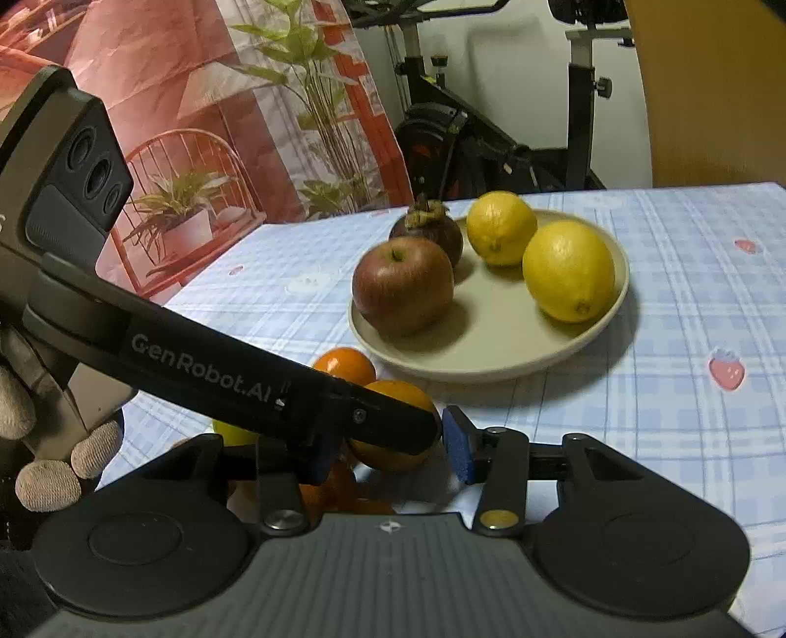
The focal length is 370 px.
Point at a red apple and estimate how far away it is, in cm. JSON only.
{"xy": [402, 282], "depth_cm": 21.0}
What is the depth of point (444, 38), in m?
1.015
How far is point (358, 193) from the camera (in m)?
1.064
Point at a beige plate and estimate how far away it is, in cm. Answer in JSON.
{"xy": [495, 335], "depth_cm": 21.5}
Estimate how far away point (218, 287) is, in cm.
46.1
